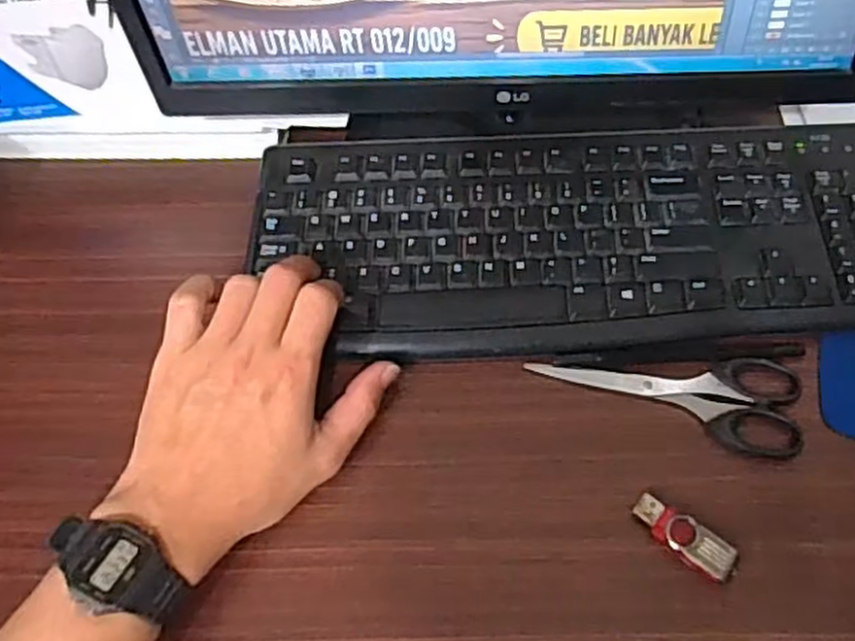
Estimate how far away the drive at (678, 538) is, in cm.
37.8
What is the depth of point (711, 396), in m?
0.424
